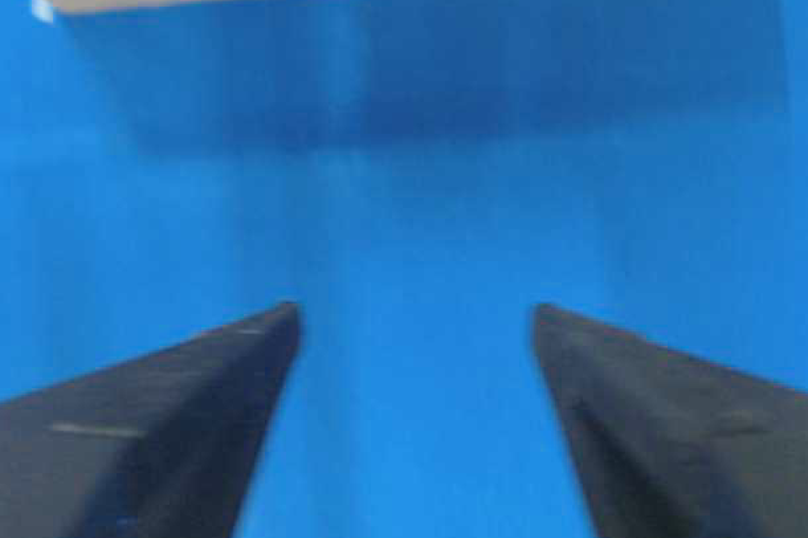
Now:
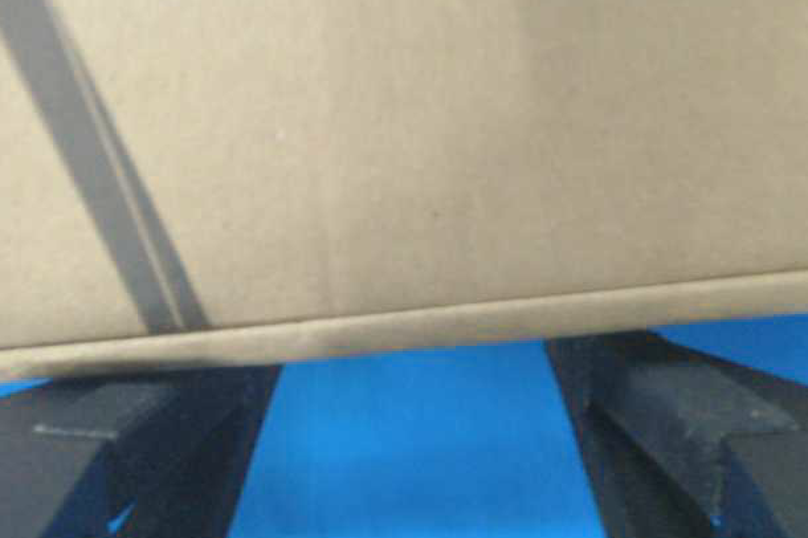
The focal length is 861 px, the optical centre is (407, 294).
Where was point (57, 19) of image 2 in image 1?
out of view
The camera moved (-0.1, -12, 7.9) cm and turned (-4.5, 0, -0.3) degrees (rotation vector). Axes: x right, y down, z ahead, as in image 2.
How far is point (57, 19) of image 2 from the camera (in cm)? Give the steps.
Same point in image 1: out of view, so can't triangulate
Depth ≈ 8.4 cm
